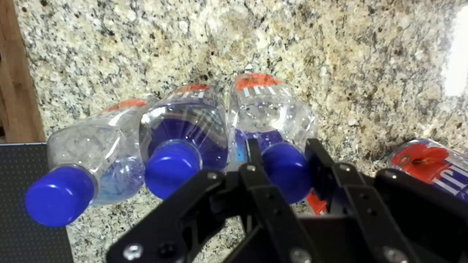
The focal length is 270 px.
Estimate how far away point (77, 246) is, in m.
0.36
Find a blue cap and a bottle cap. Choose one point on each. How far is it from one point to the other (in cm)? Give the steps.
Blue cap: at (60, 193), depth ≈ 14.2 cm
Bottle cap: at (173, 166), depth ≈ 14.5 cm
Offset in the image plane ≈ 6.0 cm
Depth offset = 14.5 - 14.2 = 0.3 cm
Distance = √(offset in the image plane² + depth offset²) = √(6.0² + 0.3²) = 6.0 cm
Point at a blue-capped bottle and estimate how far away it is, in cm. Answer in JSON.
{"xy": [185, 149], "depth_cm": 15.5}
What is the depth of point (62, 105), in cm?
31.0
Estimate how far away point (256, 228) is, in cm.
9.0
